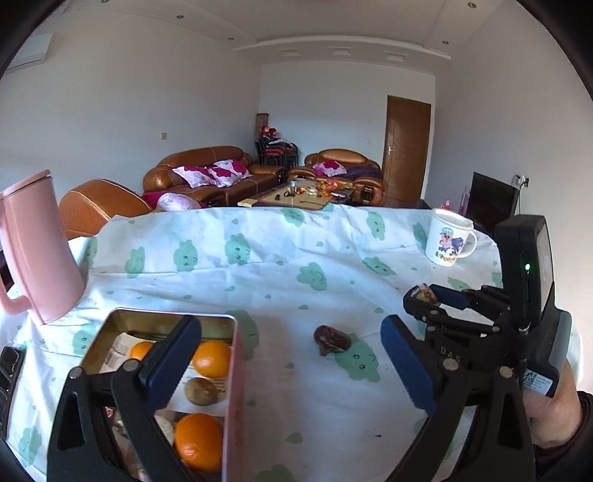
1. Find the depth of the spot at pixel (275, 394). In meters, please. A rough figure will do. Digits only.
0.18
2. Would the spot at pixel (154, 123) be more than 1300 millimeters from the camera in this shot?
Yep.
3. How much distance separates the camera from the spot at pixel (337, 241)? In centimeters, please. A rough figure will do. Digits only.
42
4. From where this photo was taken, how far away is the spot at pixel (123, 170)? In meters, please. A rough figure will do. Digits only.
1.86
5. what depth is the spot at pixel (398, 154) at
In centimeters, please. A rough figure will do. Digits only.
362
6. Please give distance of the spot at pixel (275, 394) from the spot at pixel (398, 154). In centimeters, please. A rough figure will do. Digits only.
449
